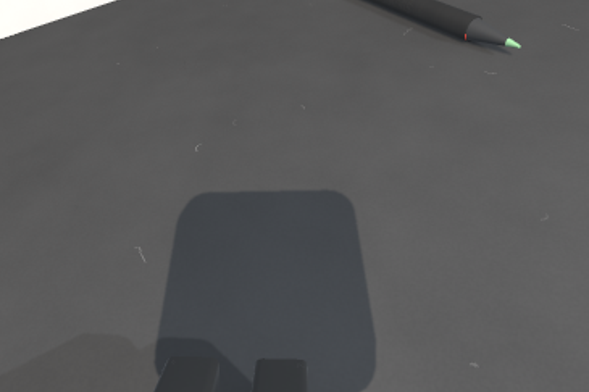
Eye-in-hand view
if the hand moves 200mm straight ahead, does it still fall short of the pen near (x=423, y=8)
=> No.
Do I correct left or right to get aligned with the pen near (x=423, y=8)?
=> Right.
